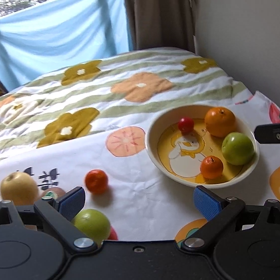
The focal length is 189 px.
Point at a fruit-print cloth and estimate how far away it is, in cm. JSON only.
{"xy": [142, 198], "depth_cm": 27.9}
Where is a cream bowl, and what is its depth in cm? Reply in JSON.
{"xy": [150, 145], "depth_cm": 31.3}
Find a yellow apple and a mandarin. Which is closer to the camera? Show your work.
Yellow apple: at (18, 188), depth ~ 25.2 cm
Mandarin: at (96, 181), depth ~ 27.8 cm
Depths: 25.2 < 27.8
Closer: yellow apple
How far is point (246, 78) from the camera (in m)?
0.940
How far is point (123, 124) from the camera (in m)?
0.683
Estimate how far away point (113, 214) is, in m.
0.265
